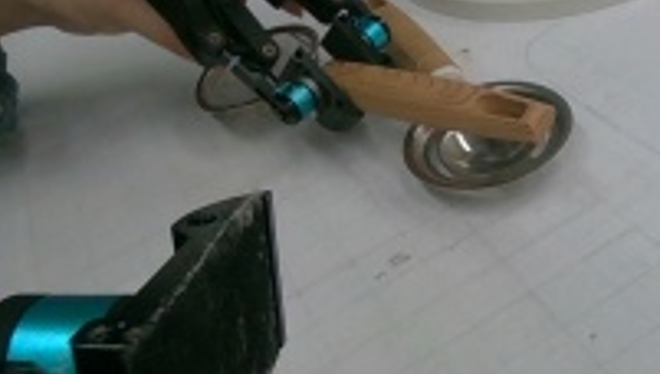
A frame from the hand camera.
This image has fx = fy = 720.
the steel cup located at [490, 149] z-depth = 29 cm
distance camera to the held handle located at [458, 106] = 29 cm
the held handle located at [458, 106] / the steel cup located at [490, 149] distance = 2 cm
depth reading for the surface at [648, 198] = 26 cm
distance from camera to the surface at [494, 280] = 25 cm
range to the surface at [641, 63] = 32 cm
depth reading for the surface at [513, 303] = 24 cm
depth of the surface at [215, 149] = 38 cm
